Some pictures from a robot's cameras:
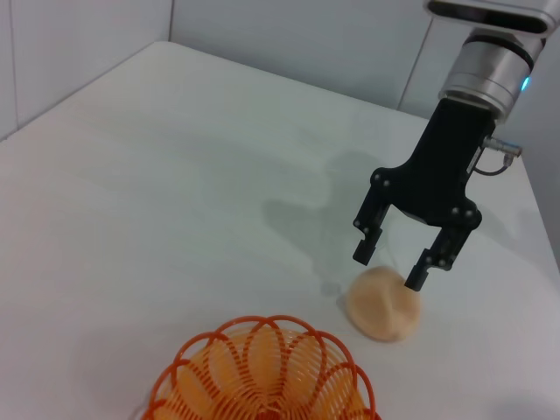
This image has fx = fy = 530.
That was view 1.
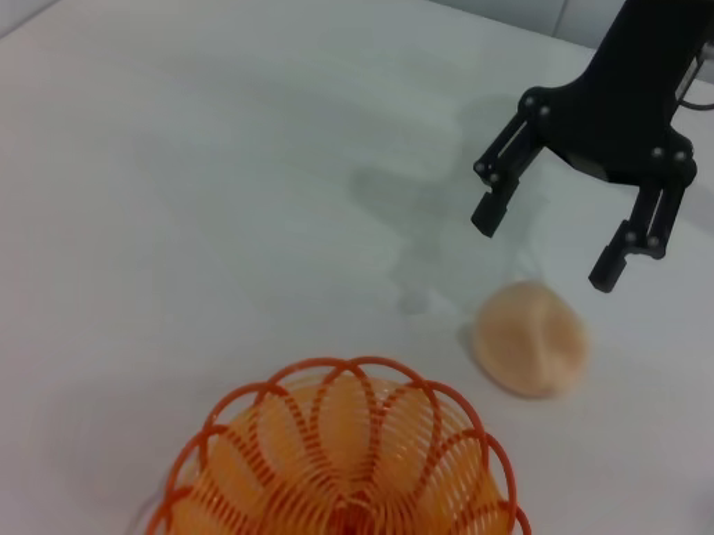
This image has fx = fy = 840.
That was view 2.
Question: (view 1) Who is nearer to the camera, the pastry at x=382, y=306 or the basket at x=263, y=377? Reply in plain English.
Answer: The basket.

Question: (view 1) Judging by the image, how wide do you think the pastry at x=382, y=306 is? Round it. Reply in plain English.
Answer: Maybe 0.06 m.

